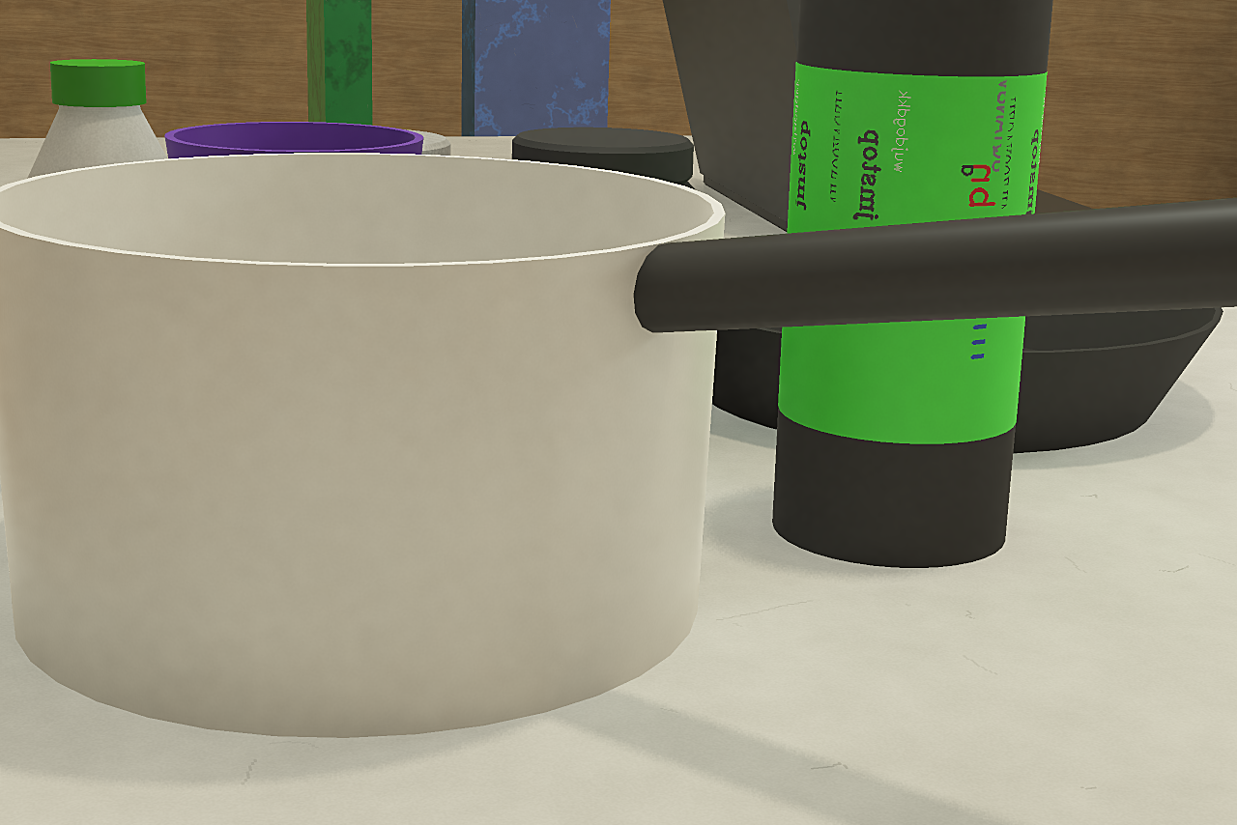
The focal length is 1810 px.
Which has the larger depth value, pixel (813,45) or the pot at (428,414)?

Probably pixel (813,45).

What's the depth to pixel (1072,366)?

It's roughly 0.659 meters from the lens.

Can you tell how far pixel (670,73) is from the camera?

About 3.612 meters.

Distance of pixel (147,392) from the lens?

The depth is 0.415 meters.

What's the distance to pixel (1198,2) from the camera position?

That's 3.488 meters.

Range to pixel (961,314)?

0.393 meters.

